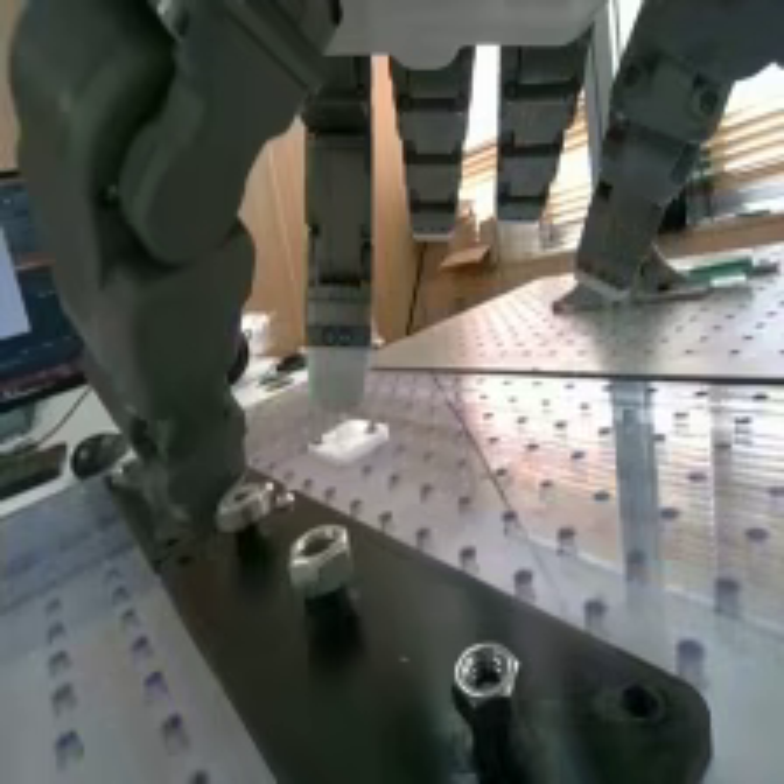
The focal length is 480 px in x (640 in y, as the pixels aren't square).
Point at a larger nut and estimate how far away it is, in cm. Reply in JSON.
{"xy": [320, 565], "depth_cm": 14.2}
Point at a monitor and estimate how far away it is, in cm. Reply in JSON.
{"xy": [40, 348], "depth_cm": 89.4}
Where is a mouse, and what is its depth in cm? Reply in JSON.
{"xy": [96, 453], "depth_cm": 68.7}
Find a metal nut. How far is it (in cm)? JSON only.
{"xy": [484, 670], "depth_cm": 10.0}
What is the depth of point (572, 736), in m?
0.098
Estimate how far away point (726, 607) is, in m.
0.124
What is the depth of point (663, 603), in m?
0.130
